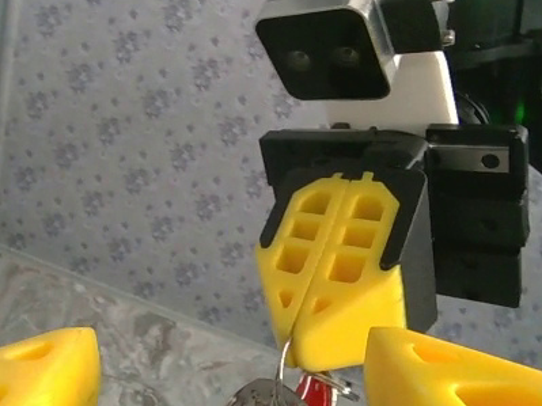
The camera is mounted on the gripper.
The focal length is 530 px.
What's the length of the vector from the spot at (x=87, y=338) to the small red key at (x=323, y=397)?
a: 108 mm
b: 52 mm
a

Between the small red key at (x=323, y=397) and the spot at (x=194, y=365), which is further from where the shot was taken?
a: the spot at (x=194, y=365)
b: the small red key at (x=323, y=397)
a

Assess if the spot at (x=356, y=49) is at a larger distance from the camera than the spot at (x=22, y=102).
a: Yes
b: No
b

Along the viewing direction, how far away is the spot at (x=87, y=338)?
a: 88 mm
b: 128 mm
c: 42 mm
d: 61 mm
a

